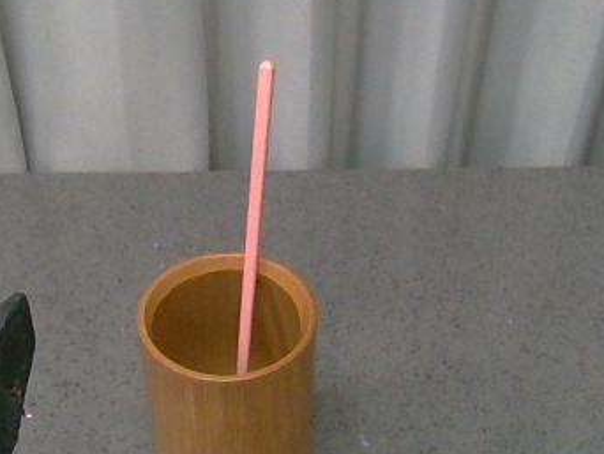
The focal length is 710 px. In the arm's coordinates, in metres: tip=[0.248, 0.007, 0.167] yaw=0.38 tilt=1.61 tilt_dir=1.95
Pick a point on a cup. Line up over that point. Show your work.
Cup: pixel (234, 437)
Going straight down, the gripper lands: below the picture
Offset right in the picture ≈ -0.021 m
Offset up in the picture ≈ 0.130 m
Picture right, in the arm's axes = (cos(yaw), sin(yaw)) = (cos(0.38), sin(0.38)) = (0.929, 0.371)
Picture up, in the arm's axes = (-sin(yaw), cos(yaw)) = (-0.371, 0.929)
Move = offset right · picture right + offset up · picture up = -0.021 · (0.929, 0.371) + 0.130 · (-0.371, 0.929) = (-0.068, 0.113) m
Target = tip + move = (0.248, 0.007) + (-0.068, 0.113) = (0.180, 0.120) m
Length of the move = √((-0.068)² + 0.113²) = 0.132 m
Lined up before the move (within 0.02 m)? 0.132 ≥ 0.02, so no
